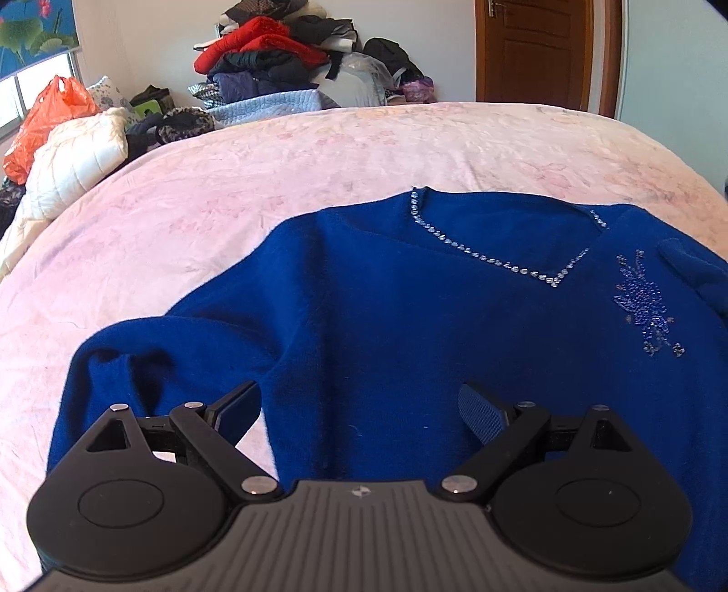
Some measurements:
The depth gap between point (393, 423) and the farther point (187, 191) is 0.245 meters.
The 3D distance between point (224, 179) and point (393, 423) comes to 0.398 meters.
The estimated distance from point (386, 208) to point (187, 191) is 0.290 meters.
From the viewpoint of this photo, point (241, 172) is 0.426 meters away.
The depth of point (224, 179) is 0.418 meters.
Relative to the camera, point (386, 208) sits at a depth of 0.298 meters.
